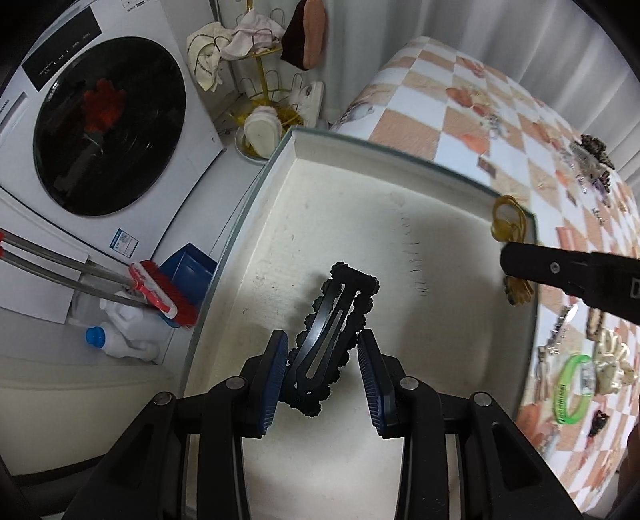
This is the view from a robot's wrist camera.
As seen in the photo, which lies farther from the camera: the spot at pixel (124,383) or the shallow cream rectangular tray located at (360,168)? spot at pixel (124,383)
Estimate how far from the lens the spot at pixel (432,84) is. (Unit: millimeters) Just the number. 243
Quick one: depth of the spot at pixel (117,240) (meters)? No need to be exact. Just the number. 0.56
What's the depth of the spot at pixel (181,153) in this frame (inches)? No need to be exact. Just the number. 26
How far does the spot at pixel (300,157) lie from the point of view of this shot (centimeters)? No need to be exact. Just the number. 19
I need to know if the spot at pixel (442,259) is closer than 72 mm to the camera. no
